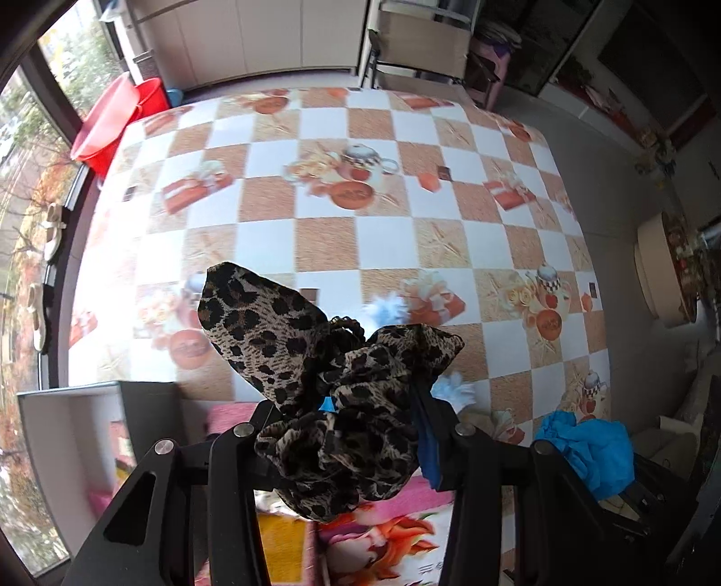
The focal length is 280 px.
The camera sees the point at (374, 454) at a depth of 7 cm.
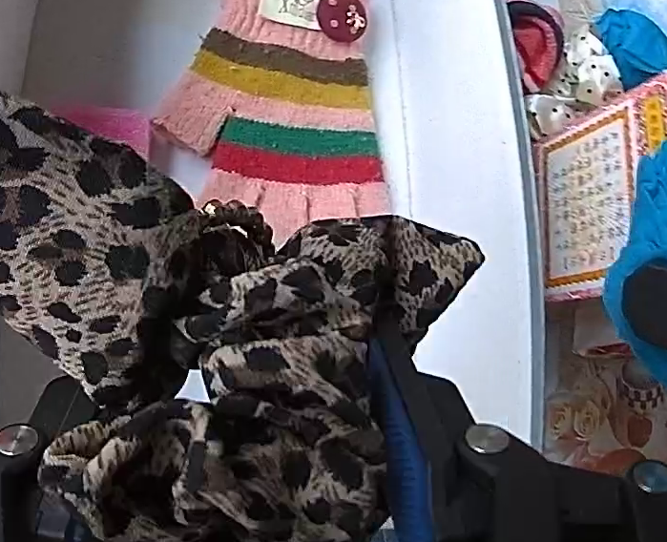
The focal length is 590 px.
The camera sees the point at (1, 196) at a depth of 7 cm.
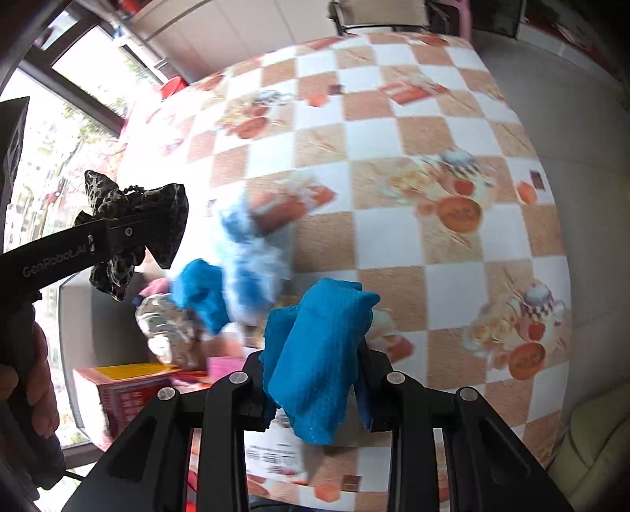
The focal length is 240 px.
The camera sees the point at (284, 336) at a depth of 8 cm.
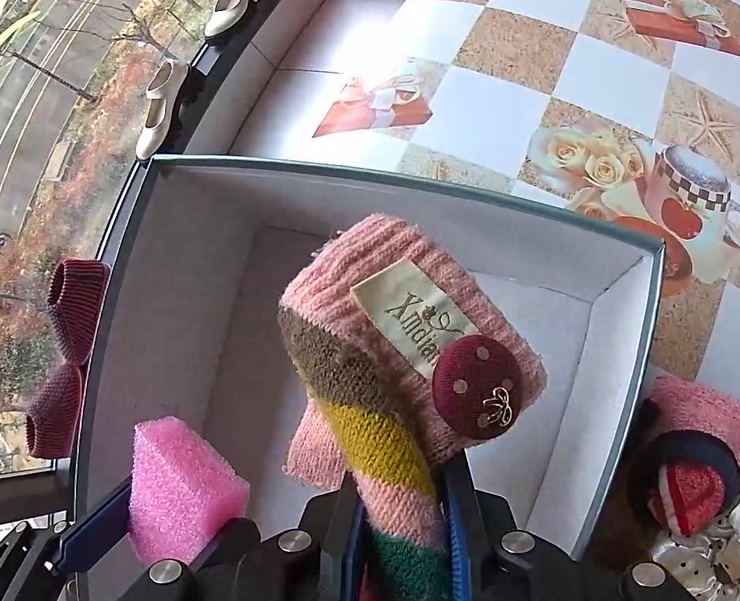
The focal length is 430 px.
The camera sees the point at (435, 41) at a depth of 25 cm.
